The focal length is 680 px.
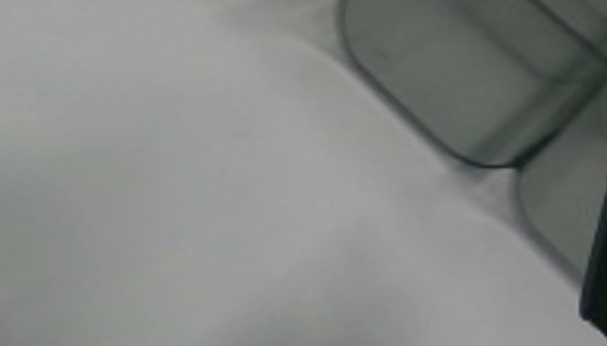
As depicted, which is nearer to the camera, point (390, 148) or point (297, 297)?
point (297, 297)

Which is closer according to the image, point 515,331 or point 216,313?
point 216,313

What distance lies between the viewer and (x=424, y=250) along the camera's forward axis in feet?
0.51

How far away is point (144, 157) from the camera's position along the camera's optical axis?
0.448 ft

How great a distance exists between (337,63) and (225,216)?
6.3 cm

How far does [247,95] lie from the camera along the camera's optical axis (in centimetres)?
16.0

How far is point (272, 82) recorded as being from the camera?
16.6 cm

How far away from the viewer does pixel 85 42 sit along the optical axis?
14.7 centimetres

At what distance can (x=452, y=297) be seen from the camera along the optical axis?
0.500 ft

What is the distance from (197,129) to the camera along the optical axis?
0.15 meters

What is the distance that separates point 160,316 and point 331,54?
0.09 meters

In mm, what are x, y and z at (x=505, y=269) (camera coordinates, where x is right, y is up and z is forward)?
(45, -22, 165)

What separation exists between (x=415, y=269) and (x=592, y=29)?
0.462ft

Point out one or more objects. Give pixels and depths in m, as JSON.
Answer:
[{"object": "box", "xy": [502, 42], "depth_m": 0.172}]

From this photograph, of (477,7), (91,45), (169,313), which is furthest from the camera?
(477,7)

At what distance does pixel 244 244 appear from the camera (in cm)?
13.5

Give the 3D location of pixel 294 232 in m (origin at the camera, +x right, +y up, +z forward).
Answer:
(-0.003, -0.012, 0.143)

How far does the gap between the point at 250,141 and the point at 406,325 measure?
51mm
